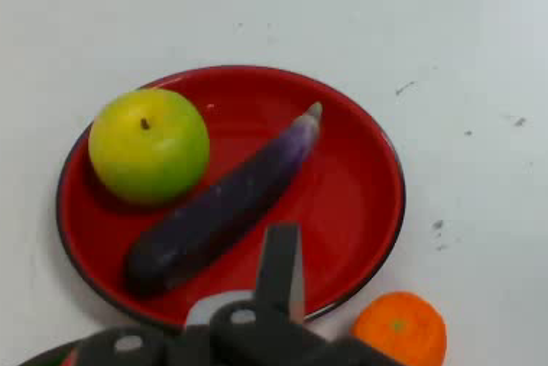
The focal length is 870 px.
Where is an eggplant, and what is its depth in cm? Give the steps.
Pixel: (198, 232)
Edge pixels: (214, 185), (247, 228)
Apparent span = sqrt((247 - 214)^2 + (228 - 185)^2) = 54 px
True span ≈ 3.9 cm
Depth = focal length * true span / apparent span = 870 * 3.9 / 54 = 62.8 cm
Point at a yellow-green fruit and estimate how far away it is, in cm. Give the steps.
Pixel: (148, 142)
Edge pixels: (96, 173), (202, 120)
Apparent span = sqrt((202 - 96)^2 + (173 - 120)^2) = 119 px
True span ≈ 8.3 cm
Depth = focal length * true span / apparent span = 870 * 8.3 / 119 = 60.7 cm
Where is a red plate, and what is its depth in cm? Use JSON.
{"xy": [346, 200], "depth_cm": 65.4}
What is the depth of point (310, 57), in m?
0.771
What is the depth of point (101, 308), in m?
0.585
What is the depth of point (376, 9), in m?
0.824
